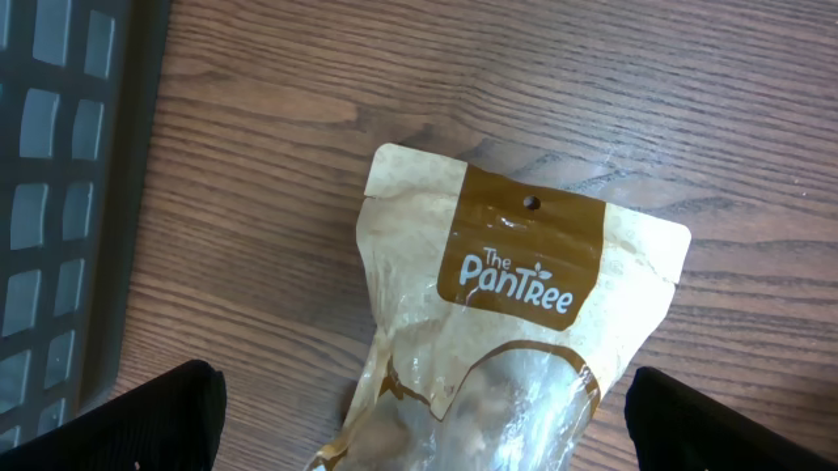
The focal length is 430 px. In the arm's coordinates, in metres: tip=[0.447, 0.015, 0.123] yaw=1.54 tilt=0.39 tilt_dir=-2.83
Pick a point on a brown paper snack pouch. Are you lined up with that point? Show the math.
Brown paper snack pouch: pixel (521, 272)
Going straight down, the gripper lands at: (446, 297)
Error right in the picture ≈ 0.032 m
Error up in the picture ≈ 0.011 m
Picture right, in the arm's axes = (cos(yaw), sin(yaw)) = (cos(1.54), sin(1.54)) = (0.031, 1.000)
Picture up, in the arm's axes = (-sin(yaw), cos(yaw)) = (-1.000, 0.031)
Move = error right * picture right + error up * picture up = 0.032 * (0.031, 1.000) + 0.011 * (-1.000, 0.031) = (-0.010, 0.032) m
Target = tip + move = (0.447, 0.015) + (-0.010, 0.032) = (0.437, 0.047) m
Length of the move = sqrt((-0.010)^2 + 0.032^2) = 0.034 m
Lined up (within 0.02 m)? 0.034 >= 0.02, so no
